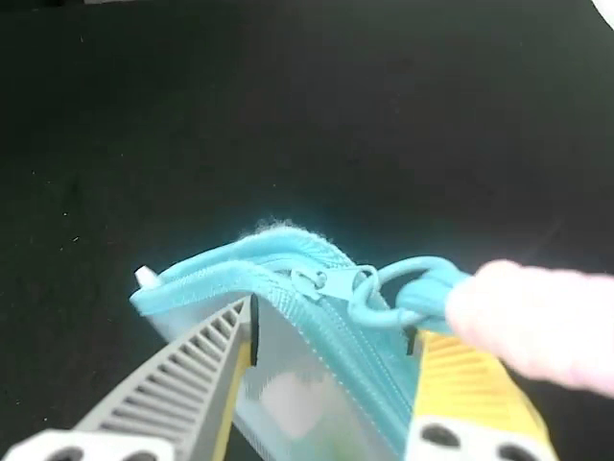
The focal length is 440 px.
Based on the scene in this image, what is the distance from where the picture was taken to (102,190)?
271 mm

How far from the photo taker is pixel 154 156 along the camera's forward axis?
0.272 meters

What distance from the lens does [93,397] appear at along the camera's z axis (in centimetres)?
25.4

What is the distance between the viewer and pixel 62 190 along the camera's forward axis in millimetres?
271

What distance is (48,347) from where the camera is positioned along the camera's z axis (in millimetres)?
259

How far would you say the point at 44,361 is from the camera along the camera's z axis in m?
0.257

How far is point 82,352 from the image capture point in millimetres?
260

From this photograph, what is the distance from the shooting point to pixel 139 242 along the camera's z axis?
267 mm

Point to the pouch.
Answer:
(288, 383)

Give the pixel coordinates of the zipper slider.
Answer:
(313, 280)
